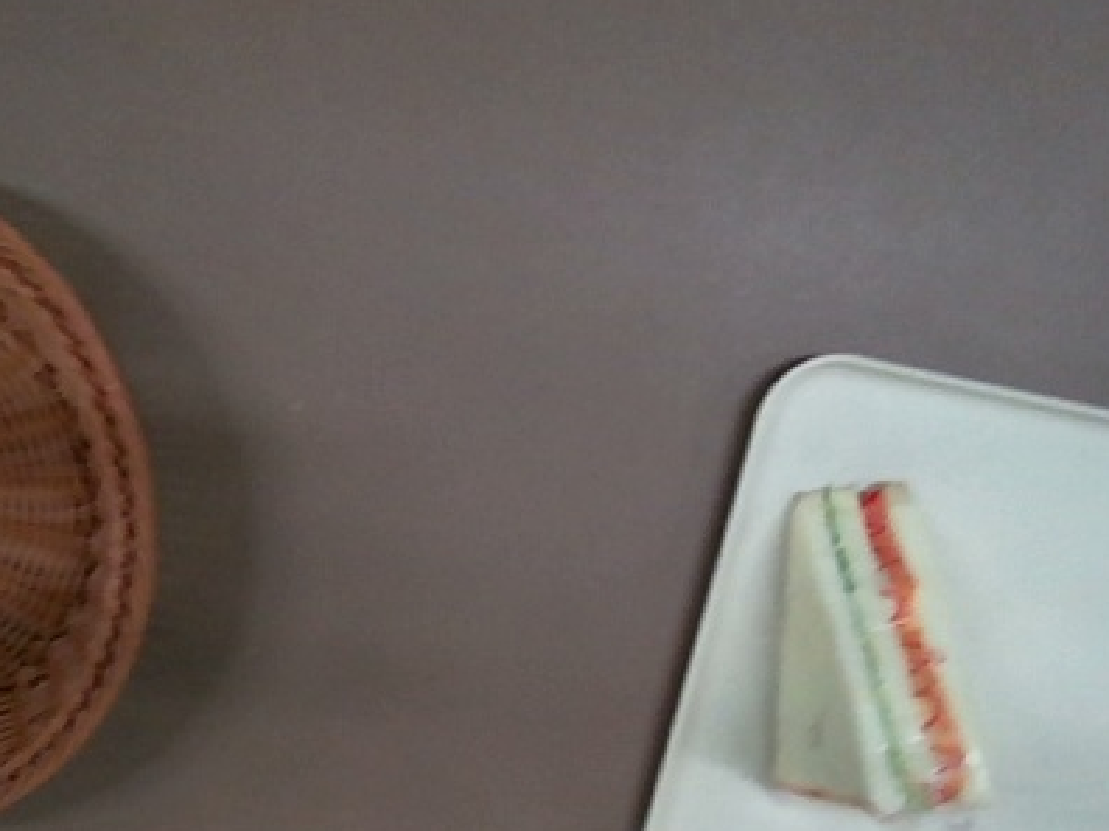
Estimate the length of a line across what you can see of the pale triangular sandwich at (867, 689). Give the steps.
Physical span ~ 13.8 cm
Edges: (840, 489), (885, 816)
Span in pixels = sqrt((885 - 840)**2 + (816 - 489)**2) = 330 px
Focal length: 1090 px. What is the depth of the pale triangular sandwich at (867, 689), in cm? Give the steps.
Depth = focal length * physical span / span in pixels = 1090 * 13.8 / 330 = 45.6 cm
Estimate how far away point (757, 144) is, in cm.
44.8
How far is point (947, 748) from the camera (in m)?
0.414
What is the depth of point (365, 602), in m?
0.494
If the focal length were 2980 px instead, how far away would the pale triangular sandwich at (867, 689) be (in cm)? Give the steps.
Depth = focal length * physical span / span in pixels = 2980 * 13.8 / 330 = 124.6 cm
